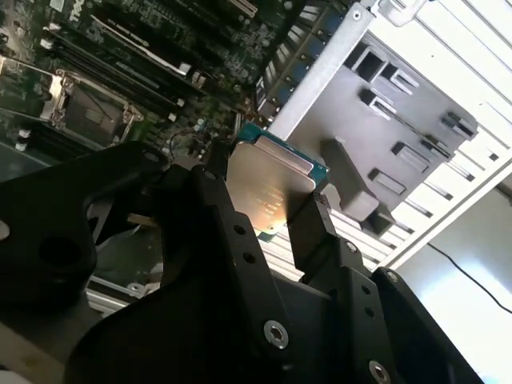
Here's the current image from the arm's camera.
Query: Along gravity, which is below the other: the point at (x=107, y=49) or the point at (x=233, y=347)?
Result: the point at (x=107, y=49)
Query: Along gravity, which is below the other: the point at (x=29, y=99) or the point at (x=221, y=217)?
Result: the point at (x=29, y=99)
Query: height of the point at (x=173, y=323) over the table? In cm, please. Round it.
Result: 34 cm
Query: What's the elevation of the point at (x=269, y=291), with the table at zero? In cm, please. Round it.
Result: 33 cm
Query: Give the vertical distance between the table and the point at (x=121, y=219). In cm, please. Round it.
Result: 30 cm
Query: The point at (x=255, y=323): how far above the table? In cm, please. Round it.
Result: 34 cm
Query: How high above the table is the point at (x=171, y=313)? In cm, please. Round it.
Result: 34 cm
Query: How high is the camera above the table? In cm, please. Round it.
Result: 38 cm
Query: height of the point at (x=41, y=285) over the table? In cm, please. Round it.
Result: 34 cm
